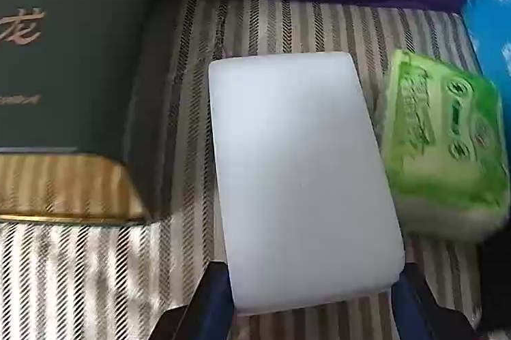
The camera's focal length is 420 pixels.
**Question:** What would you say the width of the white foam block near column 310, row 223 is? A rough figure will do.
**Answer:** 5 centimetres

